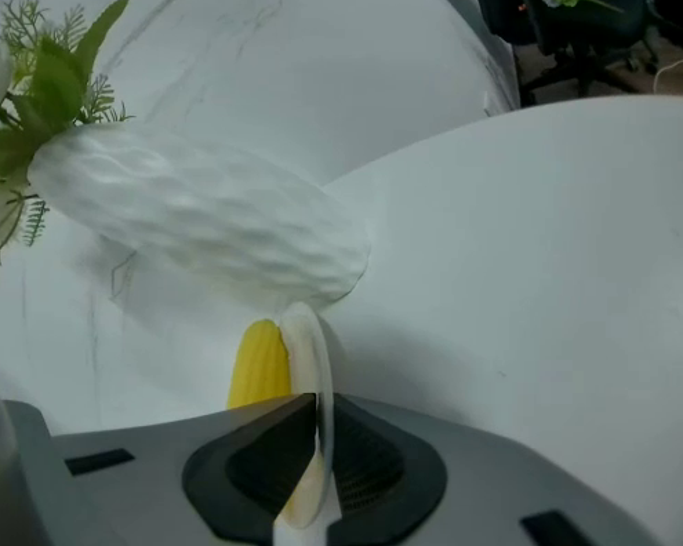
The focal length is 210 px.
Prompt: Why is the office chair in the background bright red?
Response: It isn't red; it's black.

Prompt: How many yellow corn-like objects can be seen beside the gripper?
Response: There is one yellow corn-like object.

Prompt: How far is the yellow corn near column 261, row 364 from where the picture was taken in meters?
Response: 0.128

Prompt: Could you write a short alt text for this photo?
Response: A gripper closes around a pale object on a white table, near a textured vase of greenery.

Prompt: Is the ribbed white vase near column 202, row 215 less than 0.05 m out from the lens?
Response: No.

